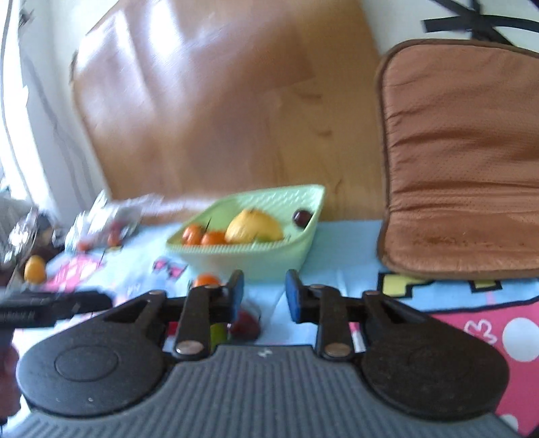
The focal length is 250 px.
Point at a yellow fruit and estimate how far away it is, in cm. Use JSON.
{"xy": [251, 225], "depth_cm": 26.0}
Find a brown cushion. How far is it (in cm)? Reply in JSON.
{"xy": [459, 105], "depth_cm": 21.1}
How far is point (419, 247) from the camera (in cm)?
21.1
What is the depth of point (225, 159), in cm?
43.0
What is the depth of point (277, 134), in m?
0.366
